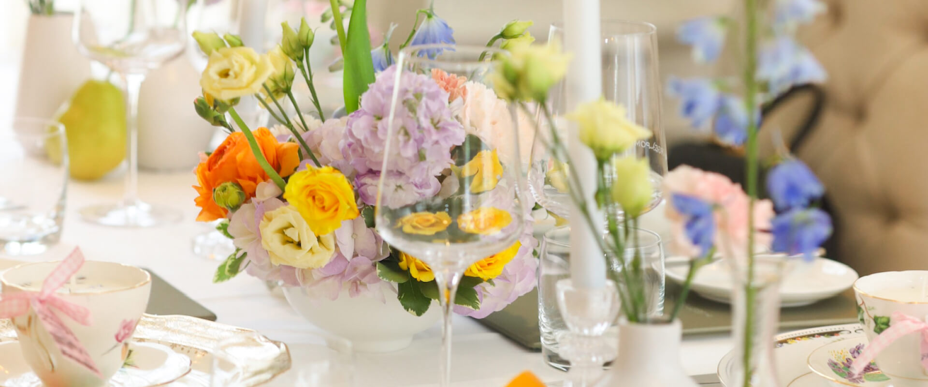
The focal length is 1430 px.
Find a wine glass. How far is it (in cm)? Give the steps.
Pixel: (619, 89)
Endpoints: (554, 214), (652, 26)
Size in pixels = √((652 − 554)² + (214 − 26)²) = 212 px
Actual size ≈ 13.1 cm
Distance = focal length × actual size ÷ size in pixels = 1430 × 13.1 ÷ 212 = 88.4 cm
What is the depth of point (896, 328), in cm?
83.8
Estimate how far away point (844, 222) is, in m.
1.56
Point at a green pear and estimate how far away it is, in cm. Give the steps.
Pixel: (94, 130)
Endpoints: (87, 179), (99, 81)
Size in pixels = √((99 − 87)² + (179 − 81)²) = 99 px
Actual size ≈ 10.7 cm
Distance = focal length × actual size ÷ size in pixels = 1430 × 10.7 ÷ 99 = 154.6 cm
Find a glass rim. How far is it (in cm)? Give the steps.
Pixel: (568, 245)
Endpoints: (542, 236), (662, 239)
Size in pixels = √((662 − 542)² + (239 − 236)²) = 120 px
Actual size ≈ 7.7 cm
Distance = focal length × actual size ÷ size in pixels = 1430 × 7.7 ÷ 120 = 91.8 cm
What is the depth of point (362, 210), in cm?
89.6
